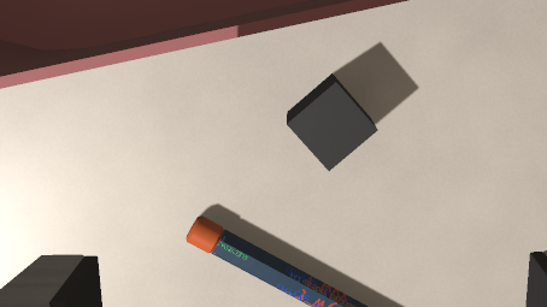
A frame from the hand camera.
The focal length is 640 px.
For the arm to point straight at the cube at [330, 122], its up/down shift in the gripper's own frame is 0.2 cm up.
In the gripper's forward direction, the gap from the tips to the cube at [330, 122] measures 9.9 cm.
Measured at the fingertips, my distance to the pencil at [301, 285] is 12.1 cm.
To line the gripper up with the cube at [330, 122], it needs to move 0.5 cm right.
